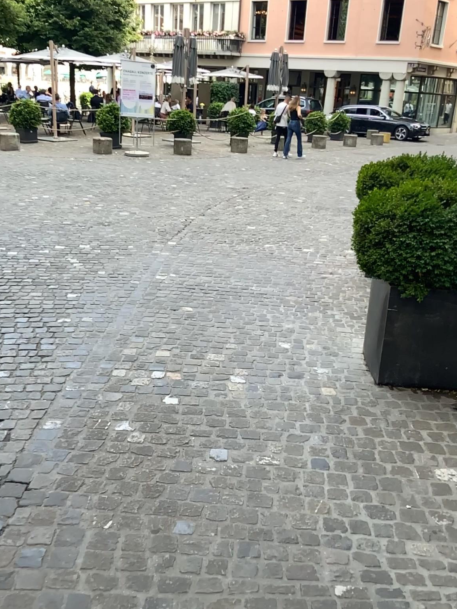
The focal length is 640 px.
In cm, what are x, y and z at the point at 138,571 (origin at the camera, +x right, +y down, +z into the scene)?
(-30, 88, 208)

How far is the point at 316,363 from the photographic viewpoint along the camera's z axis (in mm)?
3923

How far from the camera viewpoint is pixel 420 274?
3388mm

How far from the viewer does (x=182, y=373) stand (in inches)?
146

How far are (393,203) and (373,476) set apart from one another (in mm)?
1541

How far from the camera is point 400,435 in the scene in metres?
3.07

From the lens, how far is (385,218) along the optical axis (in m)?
3.51

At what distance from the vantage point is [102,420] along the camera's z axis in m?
3.10

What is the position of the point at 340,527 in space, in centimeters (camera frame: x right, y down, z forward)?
(42, 83, 235)

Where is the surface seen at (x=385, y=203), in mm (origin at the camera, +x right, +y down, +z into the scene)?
(869, -560, 3550)

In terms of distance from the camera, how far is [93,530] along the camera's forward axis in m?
2.27

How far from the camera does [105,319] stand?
4570 mm

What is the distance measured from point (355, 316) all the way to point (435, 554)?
2.72 m

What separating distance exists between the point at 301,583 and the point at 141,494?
2.47 feet

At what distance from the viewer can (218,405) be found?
3.32 metres

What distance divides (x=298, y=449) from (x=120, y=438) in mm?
826
